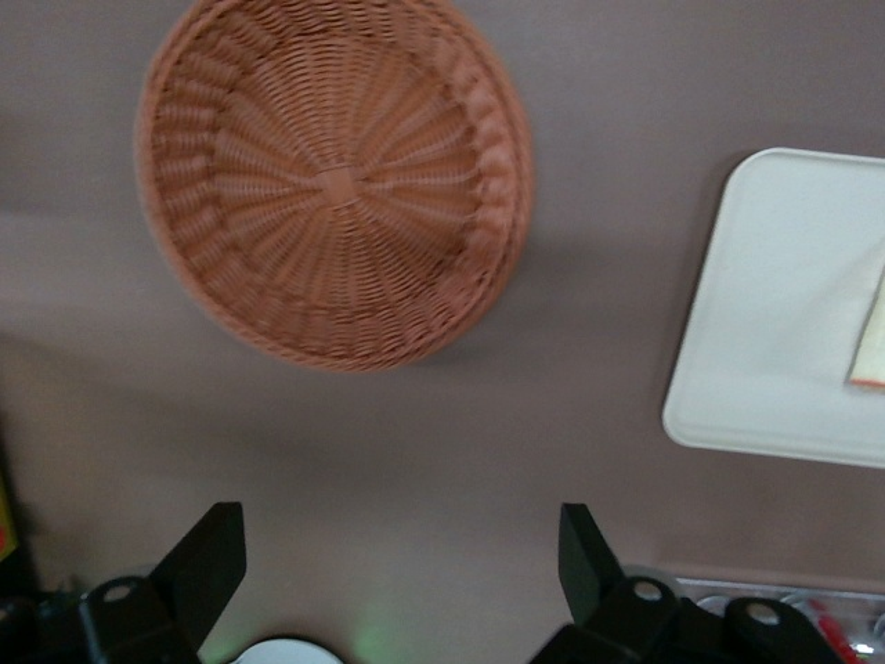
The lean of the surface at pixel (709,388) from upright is 89 deg.
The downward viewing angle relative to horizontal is 70 deg.
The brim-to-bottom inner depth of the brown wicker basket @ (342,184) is 4.5 cm.
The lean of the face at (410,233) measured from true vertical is 88 deg.
